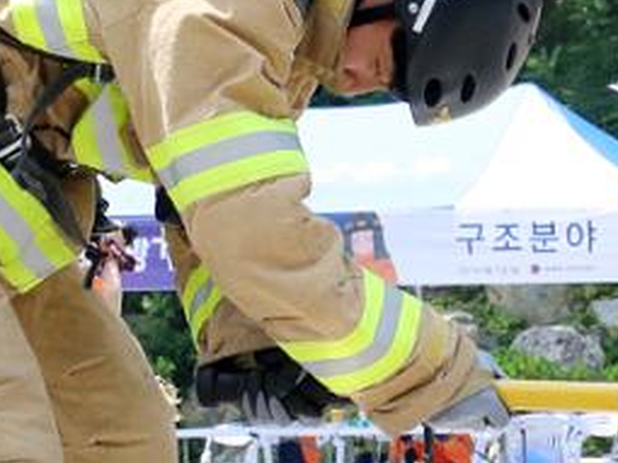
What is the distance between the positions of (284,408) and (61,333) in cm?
51

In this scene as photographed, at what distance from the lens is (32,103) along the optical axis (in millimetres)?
5252

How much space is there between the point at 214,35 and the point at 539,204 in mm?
14216

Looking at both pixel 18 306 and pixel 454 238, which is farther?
pixel 454 238

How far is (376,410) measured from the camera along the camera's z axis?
5021 millimetres

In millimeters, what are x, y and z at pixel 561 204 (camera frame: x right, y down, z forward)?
(1609, -169, 18868)

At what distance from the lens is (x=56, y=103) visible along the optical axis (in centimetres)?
527

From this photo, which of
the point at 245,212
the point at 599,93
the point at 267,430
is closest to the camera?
the point at 245,212

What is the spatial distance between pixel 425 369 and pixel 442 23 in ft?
2.14

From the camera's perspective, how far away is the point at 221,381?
17.7 ft

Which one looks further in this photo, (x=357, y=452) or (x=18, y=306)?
(x=357, y=452)

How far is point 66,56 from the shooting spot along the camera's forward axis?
504cm

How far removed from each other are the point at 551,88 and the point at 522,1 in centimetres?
2543

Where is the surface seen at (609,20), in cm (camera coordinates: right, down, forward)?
(320, -224, 3138)

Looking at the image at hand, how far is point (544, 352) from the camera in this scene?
2679 cm

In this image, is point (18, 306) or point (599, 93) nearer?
point (18, 306)

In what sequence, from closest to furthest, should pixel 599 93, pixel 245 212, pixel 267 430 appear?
pixel 245 212 → pixel 267 430 → pixel 599 93

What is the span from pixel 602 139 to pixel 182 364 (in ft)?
34.2

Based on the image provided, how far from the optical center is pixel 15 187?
5.21m

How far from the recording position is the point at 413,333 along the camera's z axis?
4944 mm

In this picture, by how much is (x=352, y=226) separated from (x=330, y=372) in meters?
14.4

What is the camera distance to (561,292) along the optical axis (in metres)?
28.4

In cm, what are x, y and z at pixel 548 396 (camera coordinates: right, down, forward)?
(42, 29, 522)
